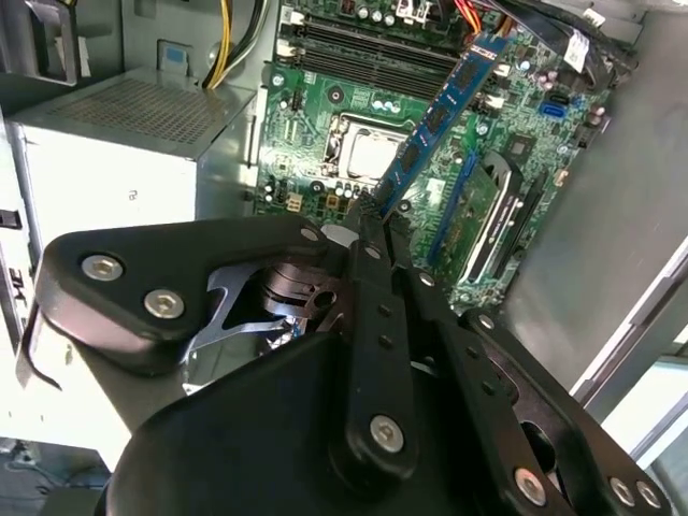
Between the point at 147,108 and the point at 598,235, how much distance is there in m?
0.304

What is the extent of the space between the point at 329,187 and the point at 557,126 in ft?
0.590

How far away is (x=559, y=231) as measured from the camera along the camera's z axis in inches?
13.53

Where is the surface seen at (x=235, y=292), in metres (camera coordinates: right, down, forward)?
(-0.025, 0.009, 0.099)

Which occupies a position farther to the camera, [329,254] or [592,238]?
[592,238]

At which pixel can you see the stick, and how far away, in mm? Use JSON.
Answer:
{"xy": [452, 102], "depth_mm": 148}

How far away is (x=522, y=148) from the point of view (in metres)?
0.328

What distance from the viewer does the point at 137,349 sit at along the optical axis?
0.222 feet

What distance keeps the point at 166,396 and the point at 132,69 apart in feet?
1.048

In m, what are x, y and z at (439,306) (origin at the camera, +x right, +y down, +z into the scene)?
(0.026, 0.014, 0.116)

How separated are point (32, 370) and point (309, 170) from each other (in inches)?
11.01

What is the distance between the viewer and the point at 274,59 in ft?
0.983

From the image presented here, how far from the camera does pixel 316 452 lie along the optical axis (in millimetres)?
63

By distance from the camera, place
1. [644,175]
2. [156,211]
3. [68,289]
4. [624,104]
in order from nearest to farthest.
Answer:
1. [68,289]
2. [156,211]
3. [644,175]
4. [624,104]

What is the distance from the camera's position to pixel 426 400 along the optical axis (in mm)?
84

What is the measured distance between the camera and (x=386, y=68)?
29.7 centimetres

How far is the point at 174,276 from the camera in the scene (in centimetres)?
7.9

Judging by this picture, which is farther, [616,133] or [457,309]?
[457,309]
